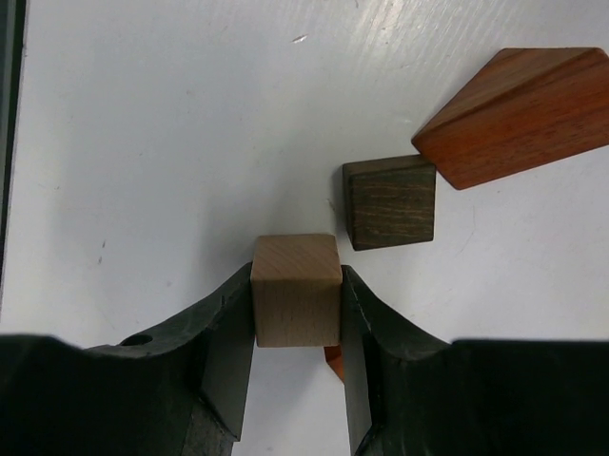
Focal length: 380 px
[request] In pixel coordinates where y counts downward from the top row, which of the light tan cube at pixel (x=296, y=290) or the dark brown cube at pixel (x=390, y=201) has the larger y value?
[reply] the light tan cube
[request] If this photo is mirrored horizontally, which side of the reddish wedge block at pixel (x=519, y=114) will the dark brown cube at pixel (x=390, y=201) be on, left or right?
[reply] right
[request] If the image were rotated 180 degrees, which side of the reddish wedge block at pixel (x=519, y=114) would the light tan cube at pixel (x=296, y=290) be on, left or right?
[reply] right
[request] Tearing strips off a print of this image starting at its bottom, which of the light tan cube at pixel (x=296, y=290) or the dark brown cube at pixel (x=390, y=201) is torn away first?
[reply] the light tan cube
